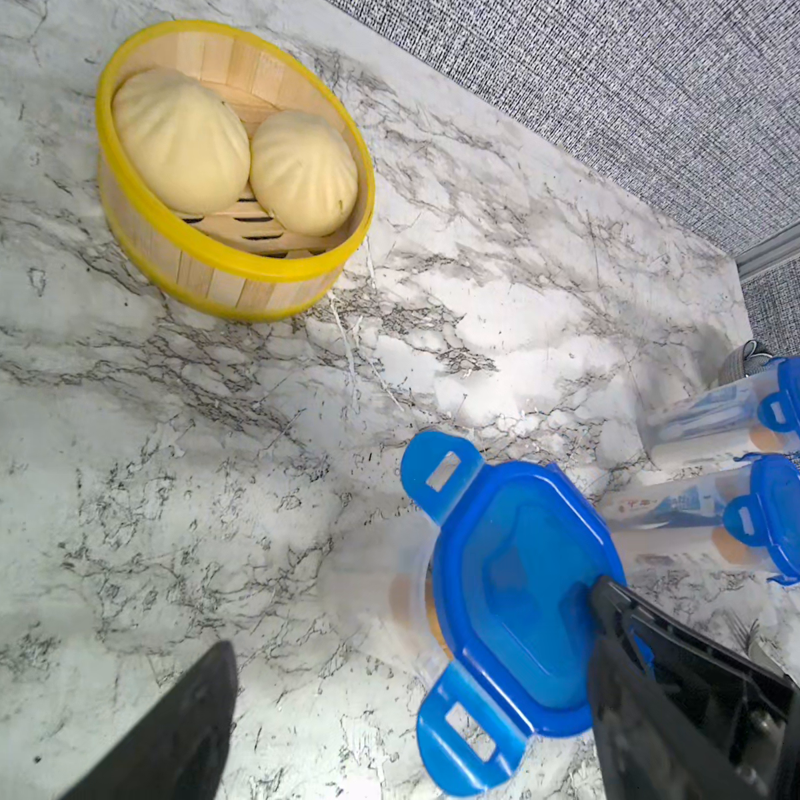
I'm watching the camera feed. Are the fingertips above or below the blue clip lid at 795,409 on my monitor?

Below

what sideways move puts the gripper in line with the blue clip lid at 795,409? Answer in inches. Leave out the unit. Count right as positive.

13.1

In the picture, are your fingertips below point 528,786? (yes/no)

No

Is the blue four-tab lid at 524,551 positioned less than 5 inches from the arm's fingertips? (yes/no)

Yes

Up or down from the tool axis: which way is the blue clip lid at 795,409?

down

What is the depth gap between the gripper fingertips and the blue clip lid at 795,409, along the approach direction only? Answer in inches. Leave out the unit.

10.8

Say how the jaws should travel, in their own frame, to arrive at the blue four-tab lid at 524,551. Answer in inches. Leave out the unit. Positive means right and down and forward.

1.7, 1.0, 2.2

